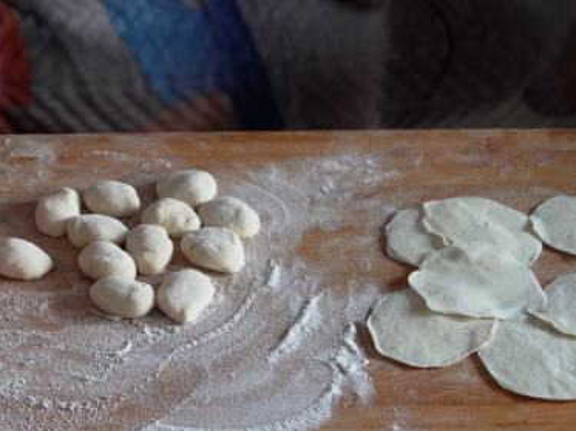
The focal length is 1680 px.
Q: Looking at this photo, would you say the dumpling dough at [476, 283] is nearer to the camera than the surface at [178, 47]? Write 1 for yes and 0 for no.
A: 1
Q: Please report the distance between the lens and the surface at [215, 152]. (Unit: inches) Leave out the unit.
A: 49.1
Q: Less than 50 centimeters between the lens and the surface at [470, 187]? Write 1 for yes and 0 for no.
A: 0
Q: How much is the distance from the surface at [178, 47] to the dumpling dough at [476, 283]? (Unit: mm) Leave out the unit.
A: 470
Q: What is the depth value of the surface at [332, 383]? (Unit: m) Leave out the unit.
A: 1.071
